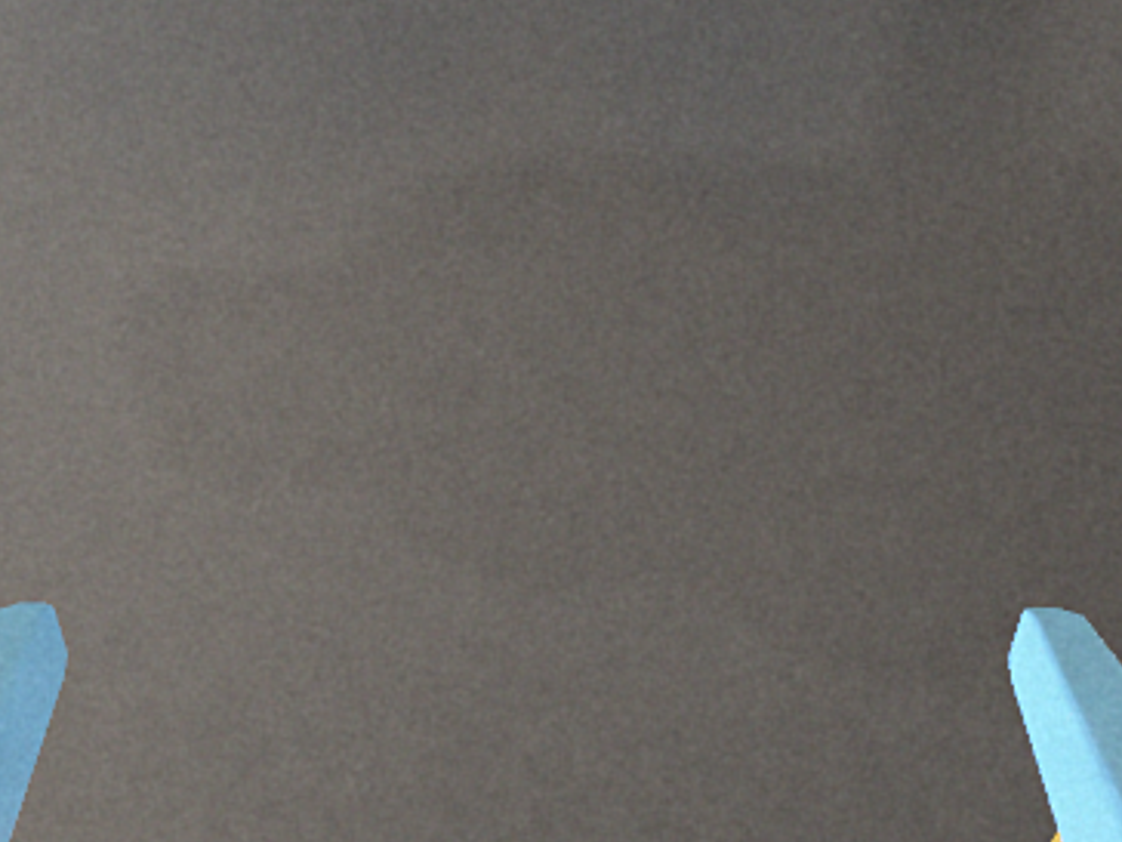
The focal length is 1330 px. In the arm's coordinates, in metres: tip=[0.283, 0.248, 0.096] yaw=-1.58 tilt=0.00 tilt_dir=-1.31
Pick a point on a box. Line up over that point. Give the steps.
Box: at (550, 322)
Going straight down, the gripper lands at: (541, 301)
Error right in the picture ≈ 0.001 m
Error up in the picture ≈ -0.003 m
Picture right, in the arm's axes = (cos(yaw), sin(yaw)) = (cos(-1.58), sin(-1.58)) = (-0.009, -1.000)
Picture up, in the arm's axes = (-sin(yaw), cos(yaw)) = (1.000, -0.009)
Move = error right · picture right + error up · picture up = 0.001 · (-0.009, -1.000) + (-0.003) · (1.000, -0.009) = (-0.003, -0.001) m
Goal = tip + move = (0.283, 0.248) + (-0.003, -0.001) = (0.280, 0.247) m
Distance to move = √((-0.003)² + (-0.001)²) = 0.003 m
Already lined up (within 0.02 m)? 0.003 < 0.02, so yes
